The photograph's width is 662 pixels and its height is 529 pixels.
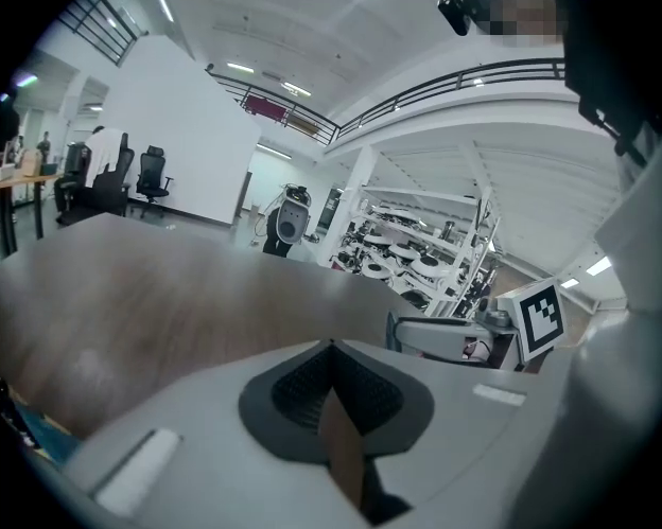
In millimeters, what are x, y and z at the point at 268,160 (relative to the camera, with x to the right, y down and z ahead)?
(-1949, -3269, 4313)

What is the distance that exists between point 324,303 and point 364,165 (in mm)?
2723

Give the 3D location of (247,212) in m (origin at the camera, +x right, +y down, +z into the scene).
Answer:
(-2.707, -1.686, 4.723)

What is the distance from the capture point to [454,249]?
3.512ft

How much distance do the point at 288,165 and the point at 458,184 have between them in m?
4.734

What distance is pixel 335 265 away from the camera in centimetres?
288.9

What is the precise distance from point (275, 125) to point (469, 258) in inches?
198.58

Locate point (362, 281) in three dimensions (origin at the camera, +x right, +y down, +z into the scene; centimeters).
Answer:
(13.2, 7.2, 66.9)

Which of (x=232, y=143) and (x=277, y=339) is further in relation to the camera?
(x=232, y=143)

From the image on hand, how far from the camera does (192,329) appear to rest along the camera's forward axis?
0.170m

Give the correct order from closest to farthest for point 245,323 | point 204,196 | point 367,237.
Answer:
point 245,323 < point 367,237 < point 204,196

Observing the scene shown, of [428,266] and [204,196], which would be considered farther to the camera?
[204,196]

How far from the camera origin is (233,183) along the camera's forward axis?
2.567 meters

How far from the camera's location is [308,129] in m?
3.922

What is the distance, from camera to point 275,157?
4329mm

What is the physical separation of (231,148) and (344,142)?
234.3cm

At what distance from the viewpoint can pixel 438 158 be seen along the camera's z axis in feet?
6.613

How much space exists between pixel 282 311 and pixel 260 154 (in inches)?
220.76

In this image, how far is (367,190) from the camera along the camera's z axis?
2.267 metres

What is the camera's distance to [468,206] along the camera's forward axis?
106.2cm

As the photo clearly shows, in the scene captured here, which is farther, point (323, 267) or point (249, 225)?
point (249, 225)

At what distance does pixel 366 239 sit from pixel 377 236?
140 mm

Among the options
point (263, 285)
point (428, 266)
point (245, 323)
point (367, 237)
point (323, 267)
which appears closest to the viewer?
point (245, 323)
